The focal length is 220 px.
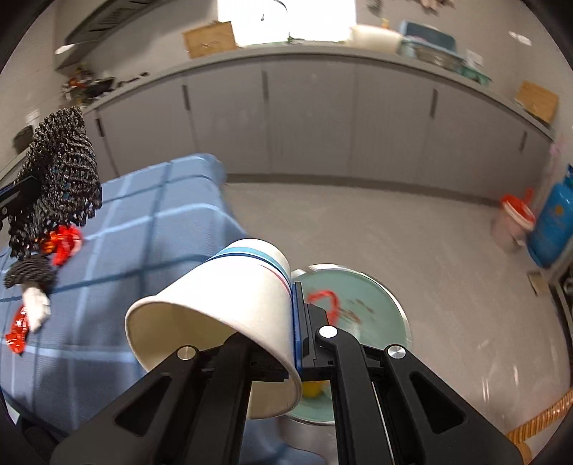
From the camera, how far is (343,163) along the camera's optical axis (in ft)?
3.612

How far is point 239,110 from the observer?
959 millimetres

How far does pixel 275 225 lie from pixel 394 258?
0.543 meters

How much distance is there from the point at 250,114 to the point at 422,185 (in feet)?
3.363

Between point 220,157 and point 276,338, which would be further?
point 220,157

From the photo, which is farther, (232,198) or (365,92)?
(232,198)

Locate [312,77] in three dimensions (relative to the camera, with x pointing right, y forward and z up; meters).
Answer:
(0.115, 0.809, 0.710)

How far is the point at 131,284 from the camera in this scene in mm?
200

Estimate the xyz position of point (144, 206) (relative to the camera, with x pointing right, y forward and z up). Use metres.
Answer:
(-0.234, 0.309, 0.047)

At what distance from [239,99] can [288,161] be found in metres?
0.422

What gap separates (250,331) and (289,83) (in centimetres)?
106.5

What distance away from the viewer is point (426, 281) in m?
0.737

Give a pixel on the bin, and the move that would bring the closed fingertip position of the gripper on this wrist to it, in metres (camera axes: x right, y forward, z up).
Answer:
(390, 304), offset (0.146, 0.148, -0.062)

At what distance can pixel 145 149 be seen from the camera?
113.9cm

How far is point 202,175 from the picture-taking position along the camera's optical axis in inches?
14.90

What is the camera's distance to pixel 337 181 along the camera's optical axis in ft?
3.868

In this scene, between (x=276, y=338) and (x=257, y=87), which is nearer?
(x=276, y=338)

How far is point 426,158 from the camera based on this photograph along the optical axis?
38.51 inches
